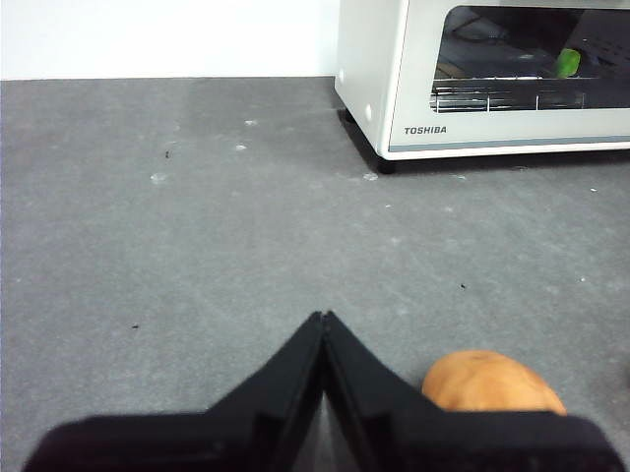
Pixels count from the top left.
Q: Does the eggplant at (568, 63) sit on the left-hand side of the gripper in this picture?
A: no
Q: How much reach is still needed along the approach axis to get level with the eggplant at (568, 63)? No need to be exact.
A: 13 inches
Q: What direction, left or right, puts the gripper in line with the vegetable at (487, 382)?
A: right
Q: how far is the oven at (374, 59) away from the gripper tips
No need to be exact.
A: 14 inches
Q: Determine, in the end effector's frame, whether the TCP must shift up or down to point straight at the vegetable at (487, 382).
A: down
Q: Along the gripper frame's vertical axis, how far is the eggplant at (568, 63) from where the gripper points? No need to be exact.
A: up: 3 inches
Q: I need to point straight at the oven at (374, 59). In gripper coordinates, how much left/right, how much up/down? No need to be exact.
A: right: 2 inches, up: 3 inches
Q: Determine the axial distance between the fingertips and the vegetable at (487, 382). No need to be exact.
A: 2 inches
